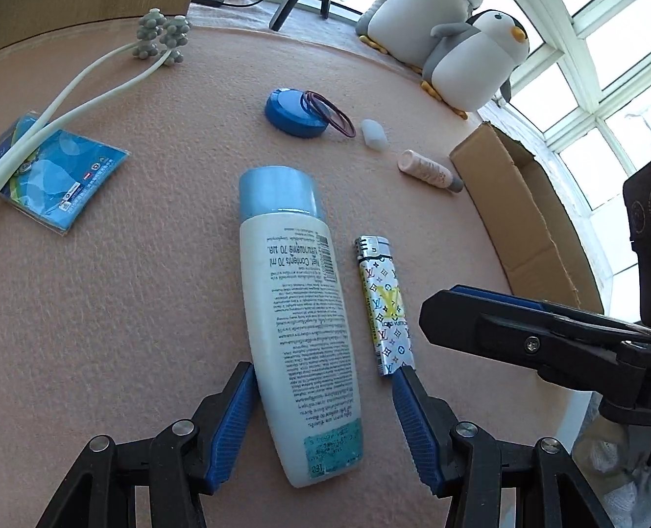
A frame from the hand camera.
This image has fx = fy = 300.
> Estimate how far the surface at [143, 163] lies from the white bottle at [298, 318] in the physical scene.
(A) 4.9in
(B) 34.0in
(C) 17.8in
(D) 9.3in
(A)
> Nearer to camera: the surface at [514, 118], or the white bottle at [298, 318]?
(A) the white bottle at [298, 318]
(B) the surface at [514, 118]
(A)
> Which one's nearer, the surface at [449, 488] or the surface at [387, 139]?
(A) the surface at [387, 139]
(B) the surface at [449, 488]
(B)
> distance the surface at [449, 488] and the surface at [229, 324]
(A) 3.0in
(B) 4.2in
(B)
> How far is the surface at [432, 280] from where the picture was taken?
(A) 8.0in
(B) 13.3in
(A)
